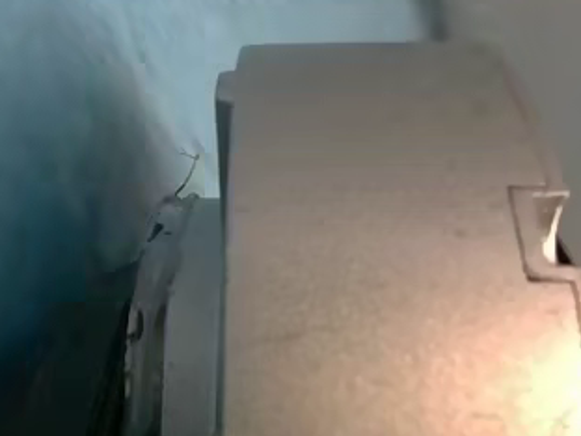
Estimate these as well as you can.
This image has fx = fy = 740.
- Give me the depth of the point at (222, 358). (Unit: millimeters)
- Maybe 62 mm.
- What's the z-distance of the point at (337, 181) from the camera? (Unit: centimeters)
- Estimated at 7.0 cm.
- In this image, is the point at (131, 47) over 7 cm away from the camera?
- yes
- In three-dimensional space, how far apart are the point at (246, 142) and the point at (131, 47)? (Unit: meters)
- About 0.089 m.
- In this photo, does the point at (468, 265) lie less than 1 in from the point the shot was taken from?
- no
